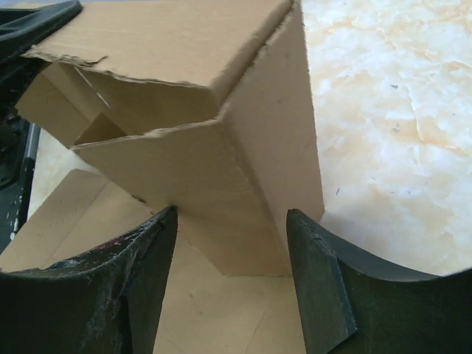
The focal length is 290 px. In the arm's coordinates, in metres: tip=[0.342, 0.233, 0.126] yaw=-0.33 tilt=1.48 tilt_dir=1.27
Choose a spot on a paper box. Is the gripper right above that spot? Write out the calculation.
Paper box: at (214, 64)
Going straight down, the gripper lands at: (228, 218)
Offset right in the image ≈ 0.019 m (measured in the arm's xy plane; from this camera angle, the point appears left of the landing spot)
Offset up in the image ≈ 0.017 m
Image right, in the arm's axes = (cos(yaw), sin(yaw)) = (cos(-0.33), sin(-0.33)) = (0.946, -0.324)
Image up, in the arm's axes = (-sin(yaw), cos(yaw)) = (0.324, 0.946)
Move = offset right * image right + offset up * image up = 0.019 * (0.946, -0.324) + 0.017 * (0.324, 0.946) = (0.023, 0.010) m
Goal = tip + move = (0.342, 0.233) + (0.023, 0.010) = (0.365, 0.243) m
Length of the move = sqrt(0.023^2 + 0.010^2) = 0.025 m
Lined up (within 0.02 m)? 0.025 >= 0.02, so no
